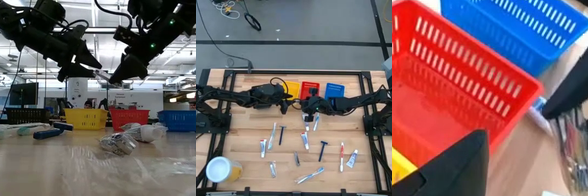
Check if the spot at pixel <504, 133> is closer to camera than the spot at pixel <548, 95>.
yep
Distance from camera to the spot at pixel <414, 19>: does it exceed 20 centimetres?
yep
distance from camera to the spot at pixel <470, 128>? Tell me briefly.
Its depth is about 30.0 centimetres.
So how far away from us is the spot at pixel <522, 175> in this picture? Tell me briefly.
Looks like 28.5 centimetres.
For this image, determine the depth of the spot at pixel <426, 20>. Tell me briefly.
Maybe 30.5 centimetres.
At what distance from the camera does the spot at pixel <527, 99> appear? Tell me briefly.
Approximately 27.4 centimetres.
